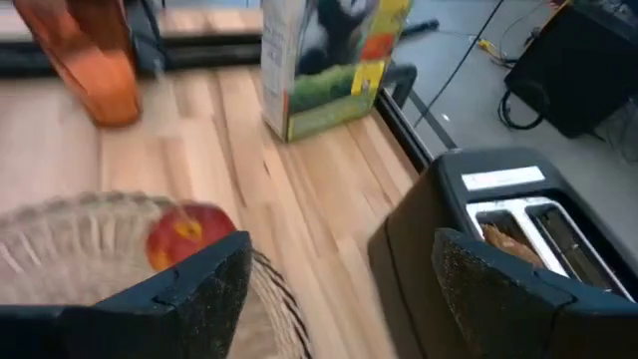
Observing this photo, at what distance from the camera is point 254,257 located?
334 millimetres

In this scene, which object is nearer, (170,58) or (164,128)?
(164,128)

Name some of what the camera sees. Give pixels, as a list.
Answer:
- toast slice (506,243)

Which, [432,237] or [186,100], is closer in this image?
[432,237]

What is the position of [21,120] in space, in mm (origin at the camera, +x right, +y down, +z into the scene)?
(-354, -74, 383)

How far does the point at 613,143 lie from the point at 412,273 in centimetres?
257.2

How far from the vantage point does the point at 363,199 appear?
1.342ft

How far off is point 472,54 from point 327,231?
2.543m

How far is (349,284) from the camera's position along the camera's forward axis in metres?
0.343

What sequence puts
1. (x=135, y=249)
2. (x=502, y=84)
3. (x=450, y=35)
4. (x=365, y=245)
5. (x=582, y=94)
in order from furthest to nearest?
(x=450, y=35) → (x=502, y=84) → (x=582, y=94) → (x=365, y=245) → (x=135, y=249)

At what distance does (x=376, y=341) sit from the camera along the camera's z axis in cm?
31.7

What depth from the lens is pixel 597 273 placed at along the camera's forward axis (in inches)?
8.75

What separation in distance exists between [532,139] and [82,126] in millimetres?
2206

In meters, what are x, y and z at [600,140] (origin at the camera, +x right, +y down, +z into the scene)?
(1.817, -0.268, 2.047)

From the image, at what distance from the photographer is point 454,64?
226.4 centimetres

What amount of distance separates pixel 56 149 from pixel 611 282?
533 mm

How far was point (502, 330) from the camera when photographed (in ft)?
0.247

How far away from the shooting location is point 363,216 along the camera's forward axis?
1.293 ft
